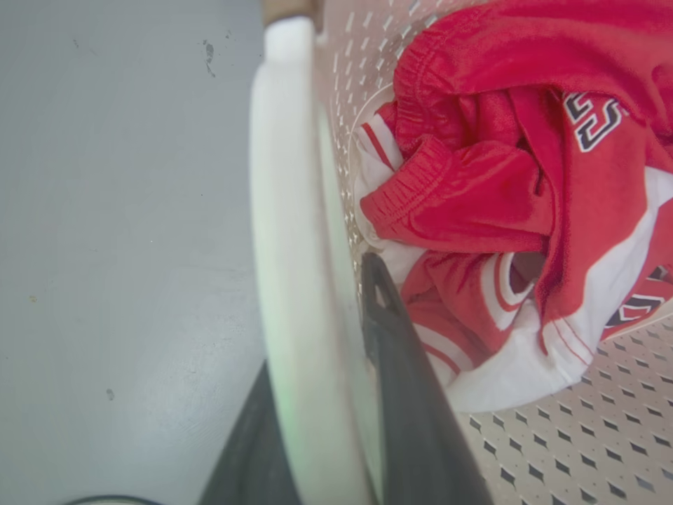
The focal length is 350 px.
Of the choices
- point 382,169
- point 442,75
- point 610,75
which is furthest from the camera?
point 382,169

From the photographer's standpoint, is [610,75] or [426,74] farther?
[426,74]

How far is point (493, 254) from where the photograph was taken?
0.507ft

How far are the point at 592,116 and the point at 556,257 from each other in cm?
6.0

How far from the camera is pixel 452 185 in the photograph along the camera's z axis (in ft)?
0.486

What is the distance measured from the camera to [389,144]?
0.563 ft

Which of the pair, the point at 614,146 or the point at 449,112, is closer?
the point at 614,146

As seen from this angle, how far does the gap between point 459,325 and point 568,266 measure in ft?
0.178

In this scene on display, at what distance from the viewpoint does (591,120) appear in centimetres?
12.4

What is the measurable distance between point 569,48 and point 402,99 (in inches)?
2.72

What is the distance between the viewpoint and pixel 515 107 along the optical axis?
0.456 feet

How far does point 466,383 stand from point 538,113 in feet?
0.412

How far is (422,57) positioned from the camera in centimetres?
14.5

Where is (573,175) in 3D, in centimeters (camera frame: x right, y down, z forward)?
(9.5, -3.1, 13.1)

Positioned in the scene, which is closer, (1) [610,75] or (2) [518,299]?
(1) [610,75]

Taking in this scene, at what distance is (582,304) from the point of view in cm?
14.5

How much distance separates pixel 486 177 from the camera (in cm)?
14.3

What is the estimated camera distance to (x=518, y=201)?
14.1cm

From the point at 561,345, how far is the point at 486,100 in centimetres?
11.7

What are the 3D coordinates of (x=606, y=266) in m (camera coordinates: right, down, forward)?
(0.117, 0.006, 0.141)

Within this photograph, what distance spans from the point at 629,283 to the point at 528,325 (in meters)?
0.049

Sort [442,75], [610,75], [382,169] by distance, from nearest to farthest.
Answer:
[610,75] < [442,75] < [382,169]

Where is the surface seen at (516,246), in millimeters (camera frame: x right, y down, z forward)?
(80, -3, 148)
